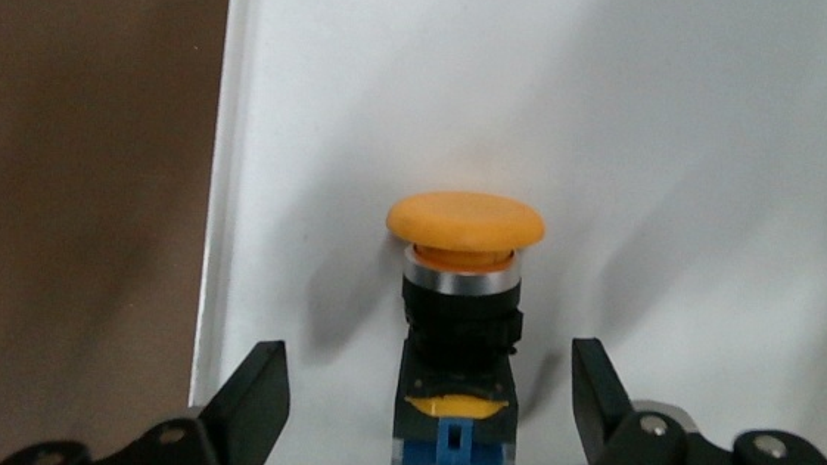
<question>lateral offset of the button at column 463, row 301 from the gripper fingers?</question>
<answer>right by 1.0 cm</answer>
